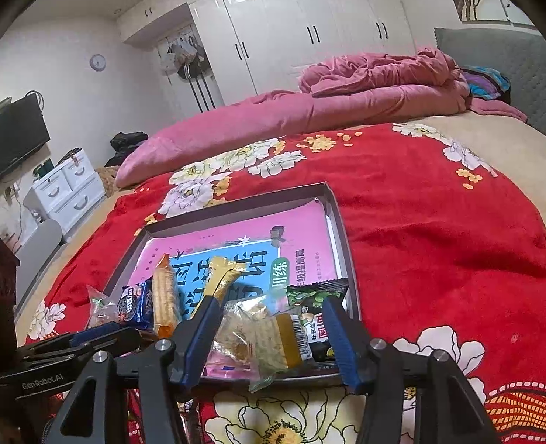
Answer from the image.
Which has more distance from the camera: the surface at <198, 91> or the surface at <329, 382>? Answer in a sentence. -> Depth comparison of the surface at <329, 382> and the surface at <198, 91>: the farther is the surface at <198, 91>.
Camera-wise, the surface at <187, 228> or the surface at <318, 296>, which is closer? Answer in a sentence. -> Of the two, the surface at <187, 228> and the surface at <318, 296>, the one nearest the camera is the surface at <318, 296>.
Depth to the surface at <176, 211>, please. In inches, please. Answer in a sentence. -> Seen from the camera, the surface at <176, 211> lies at a depth of 16.3 inches.
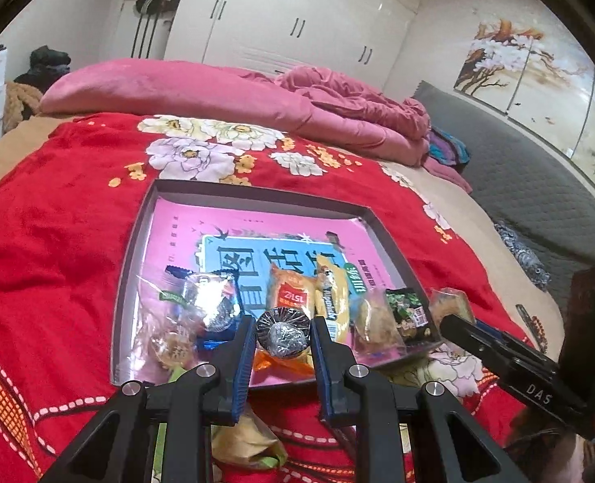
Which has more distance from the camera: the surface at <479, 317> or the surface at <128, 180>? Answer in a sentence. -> Depth comparison of the surface at <128, 180> and the surface at <479, 317>: the farther is the surface at <479, 317>.
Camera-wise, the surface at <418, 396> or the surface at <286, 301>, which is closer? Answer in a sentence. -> Of the two, the surface at <418, 396> and the surface at <286, 301>, the one nearest the camera is the surface at <418, 396>.
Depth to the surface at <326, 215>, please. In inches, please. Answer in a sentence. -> Seen from the camera, the surface at <326, 215> lies at a depth of 14.1 inches.
